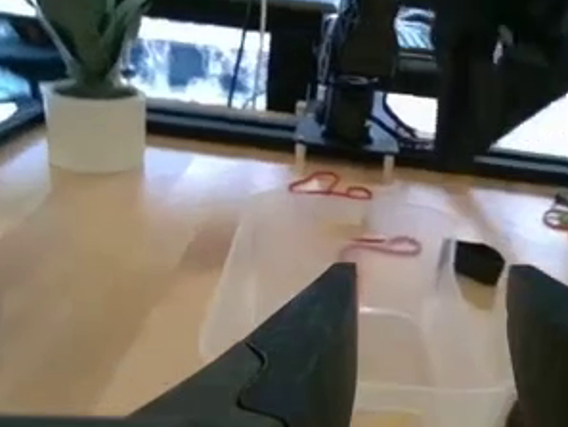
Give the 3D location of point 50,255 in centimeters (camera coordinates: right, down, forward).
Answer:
(-17.3, 3.1, 48.9)

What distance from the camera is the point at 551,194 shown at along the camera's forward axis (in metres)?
0.711

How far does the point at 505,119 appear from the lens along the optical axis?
331mm

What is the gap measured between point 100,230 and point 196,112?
0.325 meters

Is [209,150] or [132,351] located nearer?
[132,351]

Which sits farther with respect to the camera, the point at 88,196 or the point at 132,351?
the point at 88,196

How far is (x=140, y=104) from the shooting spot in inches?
25.72

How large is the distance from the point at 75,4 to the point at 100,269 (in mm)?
276

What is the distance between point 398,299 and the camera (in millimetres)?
466

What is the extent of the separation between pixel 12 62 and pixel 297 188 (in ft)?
5.847

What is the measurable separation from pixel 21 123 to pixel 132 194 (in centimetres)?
22.1

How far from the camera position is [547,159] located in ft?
2.526

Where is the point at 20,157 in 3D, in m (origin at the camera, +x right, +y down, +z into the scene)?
(-0.267, -0.058, 0.666)

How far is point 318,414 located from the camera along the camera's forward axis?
0.071m

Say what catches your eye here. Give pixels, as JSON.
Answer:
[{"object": "clear bin", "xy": [400, 351]}]

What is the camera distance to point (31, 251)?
489mm

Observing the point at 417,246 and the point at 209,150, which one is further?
the point at 209,150

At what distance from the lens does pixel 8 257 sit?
48.1cm
